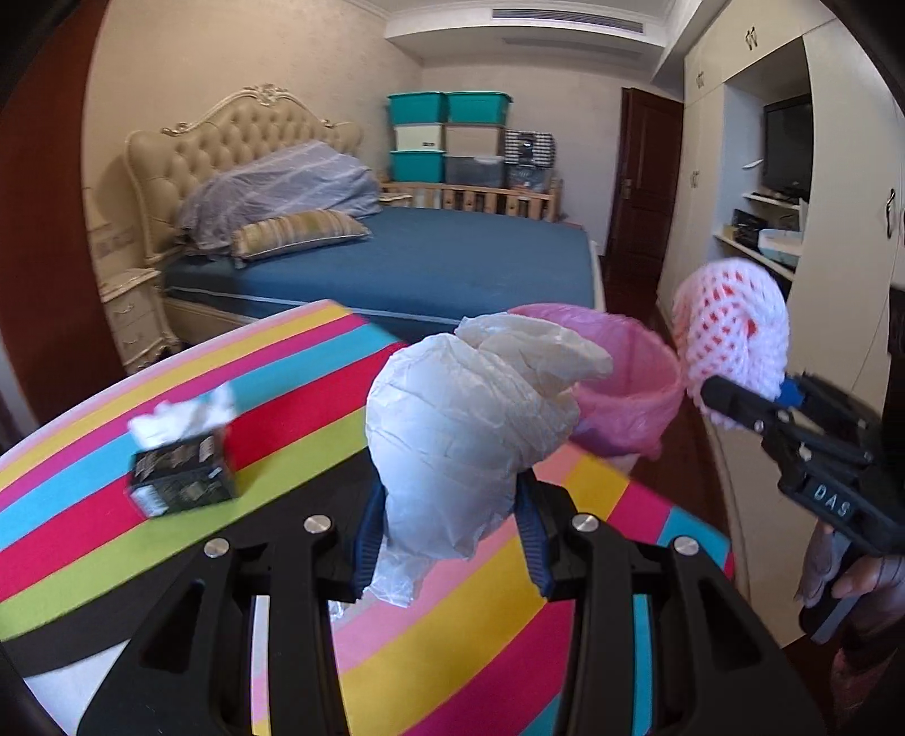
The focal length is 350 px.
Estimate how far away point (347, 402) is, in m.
0.303
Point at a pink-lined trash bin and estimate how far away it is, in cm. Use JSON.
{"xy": [626, 410], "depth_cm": 27.7}
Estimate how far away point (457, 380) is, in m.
0.091
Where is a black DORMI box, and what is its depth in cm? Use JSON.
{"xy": [186, 474], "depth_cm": 16.9}
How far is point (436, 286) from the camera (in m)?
0.903
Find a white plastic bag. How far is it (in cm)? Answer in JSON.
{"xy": [463, 410], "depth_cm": 8.7}
